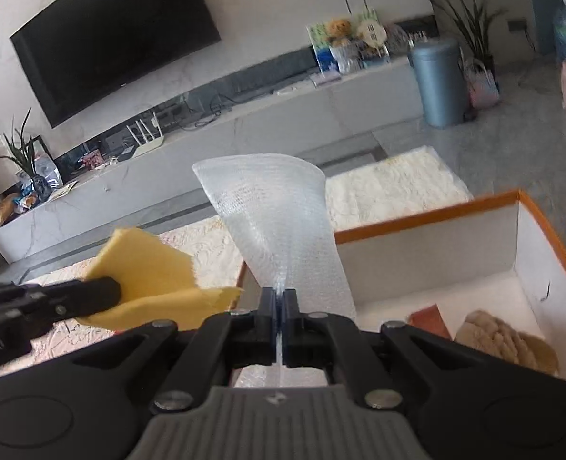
Input: Find the depth of the point at x=183, y=205. (Unit: m) Digits only.
Output: 1.79
Input: If I'm looking through this camera, how far away is the point at x=239, y=7? (Unit: m) Digits only.
Output: 1.56
Input: Which is at less depth: the point at x=484, y=236 or the point at x=13, y=51?
Output: point at x=484, y=236
